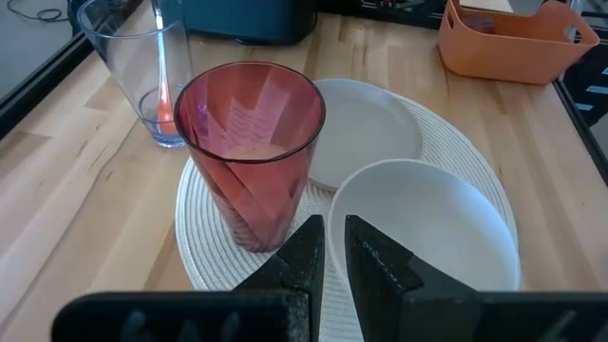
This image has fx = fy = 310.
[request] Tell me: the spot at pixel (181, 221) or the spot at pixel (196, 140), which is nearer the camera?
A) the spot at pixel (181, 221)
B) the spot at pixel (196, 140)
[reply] B)
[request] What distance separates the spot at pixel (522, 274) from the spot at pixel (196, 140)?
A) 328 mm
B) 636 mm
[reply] A)
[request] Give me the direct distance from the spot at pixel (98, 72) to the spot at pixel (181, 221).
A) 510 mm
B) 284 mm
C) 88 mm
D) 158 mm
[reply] B)
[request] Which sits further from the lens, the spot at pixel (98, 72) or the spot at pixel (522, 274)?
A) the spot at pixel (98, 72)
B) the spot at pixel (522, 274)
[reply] A)
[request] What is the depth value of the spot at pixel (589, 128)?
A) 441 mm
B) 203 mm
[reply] A)
